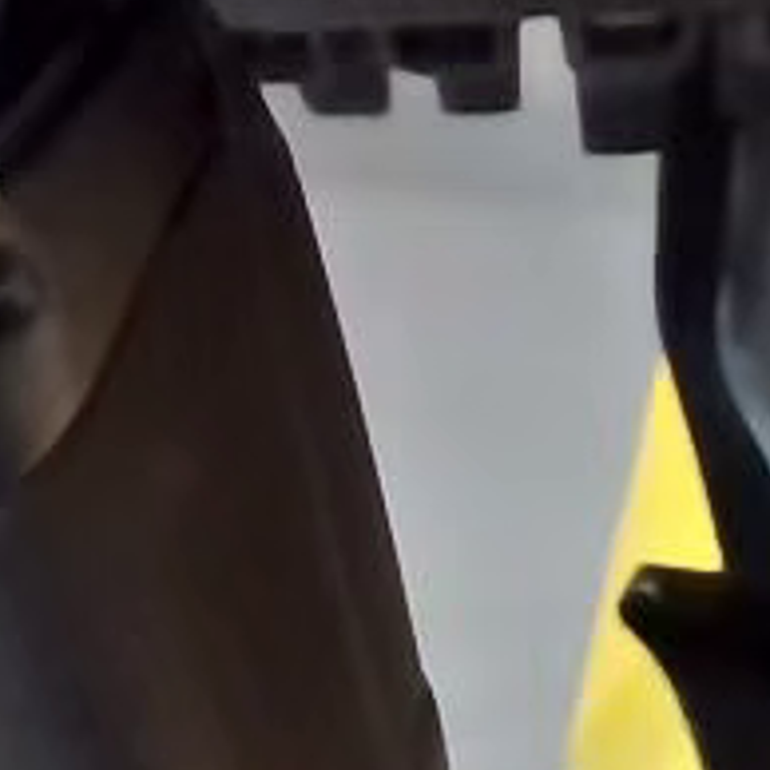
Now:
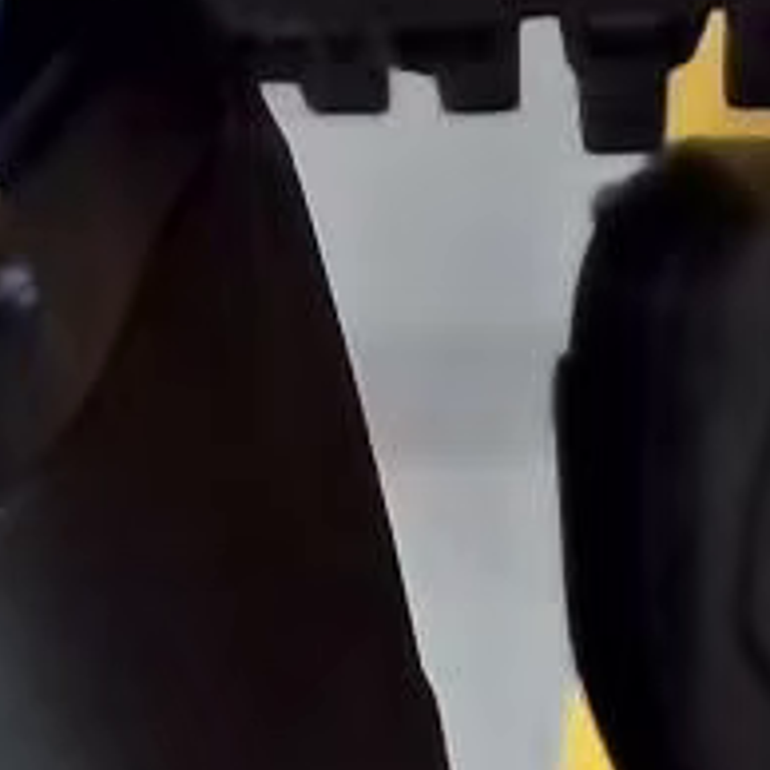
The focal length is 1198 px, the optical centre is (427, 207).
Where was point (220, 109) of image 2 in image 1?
on the gripper
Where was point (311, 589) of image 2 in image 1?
on the gripper
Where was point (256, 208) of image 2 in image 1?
on the gripper
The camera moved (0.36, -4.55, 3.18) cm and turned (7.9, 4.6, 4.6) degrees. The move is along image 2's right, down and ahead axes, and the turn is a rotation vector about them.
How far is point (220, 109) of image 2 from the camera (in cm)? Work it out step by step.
Match in image 1: it moves with the camera, so can't triangulate
Depth ≈ 7.3 cm
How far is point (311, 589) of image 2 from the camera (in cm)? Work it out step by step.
Match in image 1: it moves with the camera, so can't triangulate
Depth ≈ 7.3 cm
